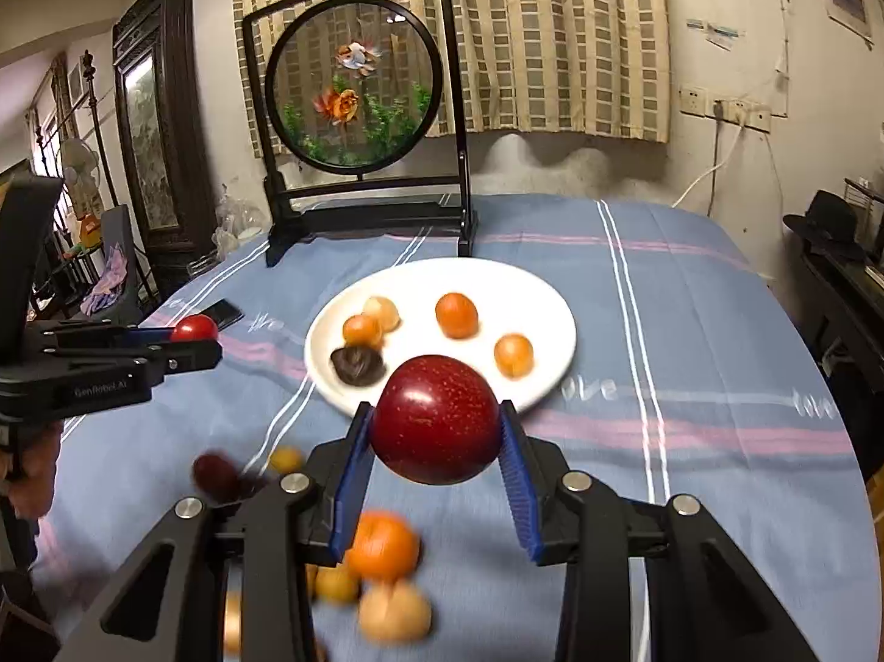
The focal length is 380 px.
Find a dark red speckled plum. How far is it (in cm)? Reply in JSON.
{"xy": [438, 417], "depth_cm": 9.9}
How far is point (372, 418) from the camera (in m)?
0.111
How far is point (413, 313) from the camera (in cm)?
41.3
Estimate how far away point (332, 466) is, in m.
0.086
